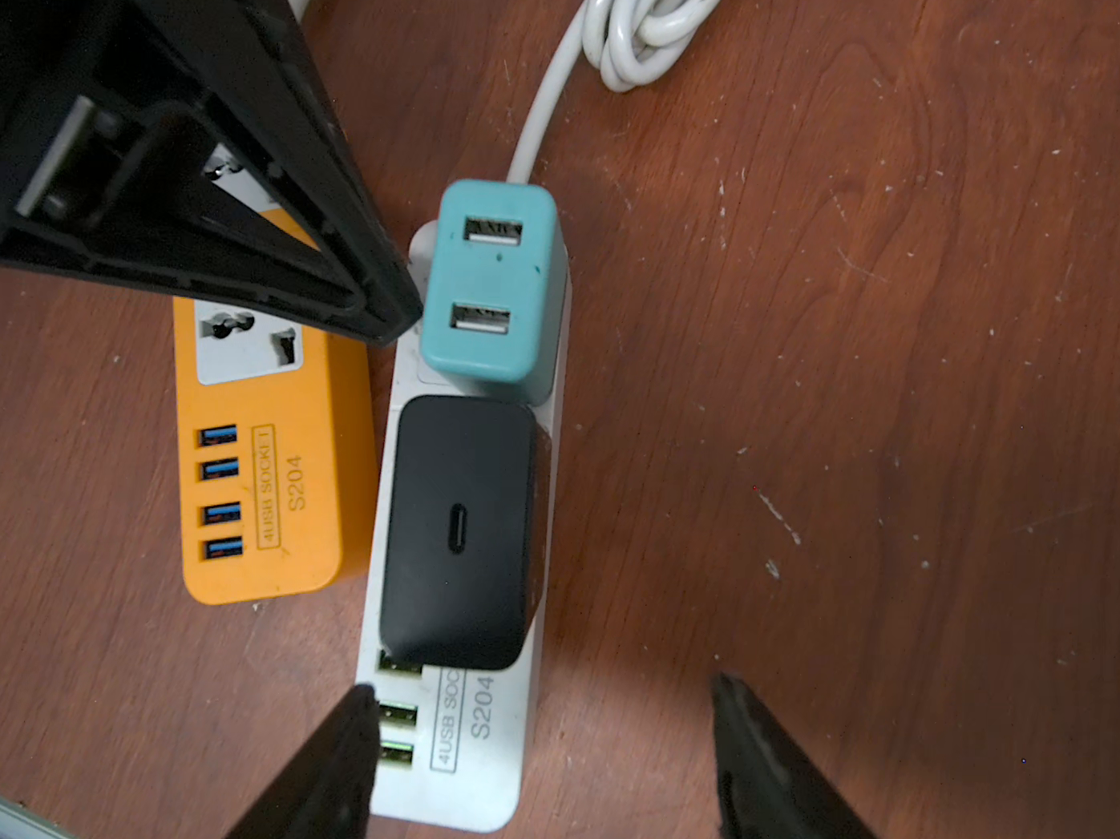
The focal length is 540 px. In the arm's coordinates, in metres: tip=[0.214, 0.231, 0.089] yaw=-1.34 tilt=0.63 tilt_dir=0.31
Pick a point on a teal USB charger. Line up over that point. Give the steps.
Teal USB charger: at (499, 255)
Where the gripper would land: (573, 620)
Error right in the picture ≈ -0.013 m
Error up in the picture ≈ 0.084 m
Picture right, in the arm's axes = (cos(yaw), sin(yaw)) = (cos(-1.34), sin(-1.34)) = (0.229, -0.973)
Picture up, in the arm's axes = (-sin(yaw), cos(yaw)) = (0.973, 0.229)
Move = error right × picture right + error up × picture up = -0.013 × (0.229, -0.973) + 0.084 × (0.973, 0.229) = (0.079, 0.032) m
New position = tip + move = (0.214, 0.231) + (0.079, 0.032) = (0.293, 0.263) m
Length of the move = √(0.079² + 0.032²) = 0.085 m
Lined up before the move (within 0.02 m)? 0.085 ≥ 0.02, so no
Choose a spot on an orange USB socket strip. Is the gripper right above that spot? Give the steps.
Orange USB socket strip: at (275, 419)
Where the gripper would land: (573, 620)
Error right in the picture ≈ -0.087 m
Error up in the picture ≈ 0.057 m
Picture right, in the arm's axes = (cos(yaw), sin(yaw)) = (cos(-1.34), sin(-1.34)) = (0.229, -0.973)
Picture up, in the arm's axes = (-sin(yaw), cos(yaw)) = (0.973, 0.229)
Move = error right × picture right + error up × picture up = -0.087 × (0.229, -0.973) + 0.057 × (0.973, 0.229) = (0.036, 0.098) m
New position = tip + move = (0.214, 0.231) + (0.036, 0.098) = (0.250, 0.329) m
Length of the move = √(0.036² + 0.098²) = 0.104 m
Lined up (within 0.02 m)? 0.104 ≥ 0.02, so no
